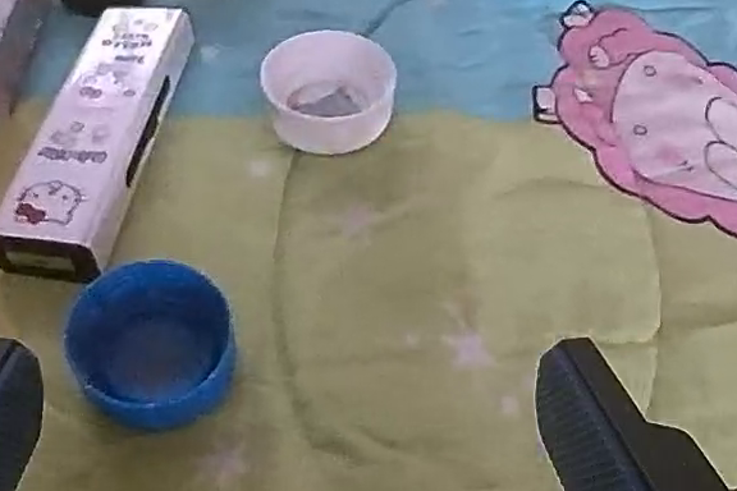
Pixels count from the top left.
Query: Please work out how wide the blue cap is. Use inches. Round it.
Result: 1
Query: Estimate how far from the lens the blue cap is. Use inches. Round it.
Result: 6
